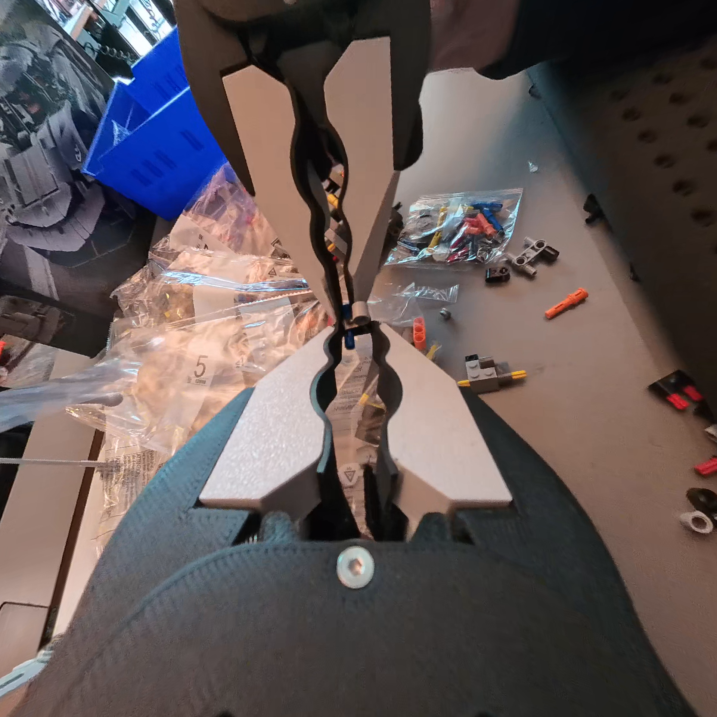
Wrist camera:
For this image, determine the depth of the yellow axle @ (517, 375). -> 178 millimetres
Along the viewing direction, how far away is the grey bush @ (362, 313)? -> 132 millimetres
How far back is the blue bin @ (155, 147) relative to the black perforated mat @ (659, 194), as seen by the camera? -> 190 millimetres
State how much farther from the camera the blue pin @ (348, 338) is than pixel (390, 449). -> 68 millimetres
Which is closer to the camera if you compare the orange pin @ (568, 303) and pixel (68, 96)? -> The orange pin @ (568, 303)
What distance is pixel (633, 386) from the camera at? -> 162 millimetres
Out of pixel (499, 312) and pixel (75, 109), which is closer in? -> Pixel (499, 312)
